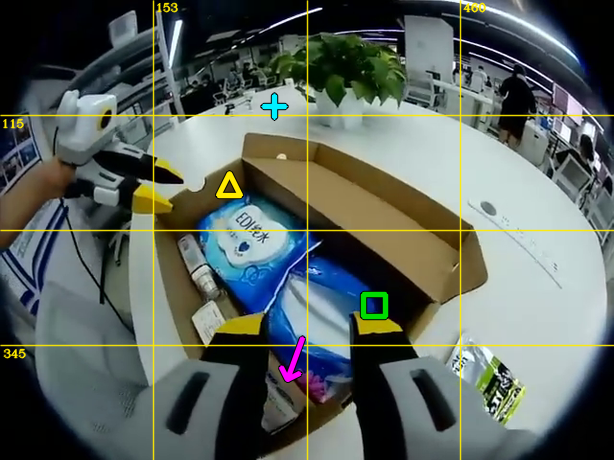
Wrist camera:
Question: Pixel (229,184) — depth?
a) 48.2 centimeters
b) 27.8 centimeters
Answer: b) 27.8 centimeters

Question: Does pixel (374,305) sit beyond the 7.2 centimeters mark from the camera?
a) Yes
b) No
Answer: a) Yes

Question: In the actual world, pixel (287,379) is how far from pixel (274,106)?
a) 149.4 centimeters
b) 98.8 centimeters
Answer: b) 98.8 centimeters

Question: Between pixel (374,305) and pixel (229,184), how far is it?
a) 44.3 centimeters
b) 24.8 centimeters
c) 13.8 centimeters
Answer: b) 24.8 centimeters

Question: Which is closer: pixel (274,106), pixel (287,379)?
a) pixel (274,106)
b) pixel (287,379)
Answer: b) pixel (287,379)

